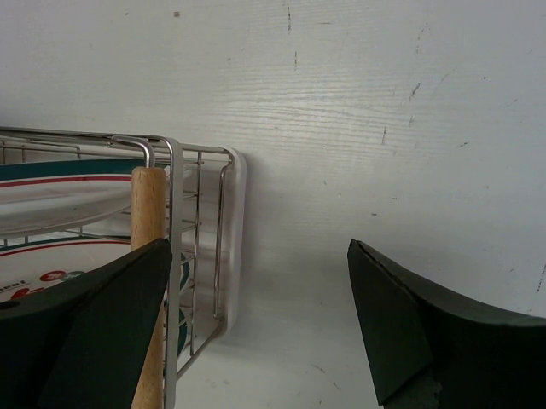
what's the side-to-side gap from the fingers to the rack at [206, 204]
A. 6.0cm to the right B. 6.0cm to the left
B
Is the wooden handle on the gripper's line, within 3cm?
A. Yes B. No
B
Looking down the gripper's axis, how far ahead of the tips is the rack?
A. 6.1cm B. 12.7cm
B
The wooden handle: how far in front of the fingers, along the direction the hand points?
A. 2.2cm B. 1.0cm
A
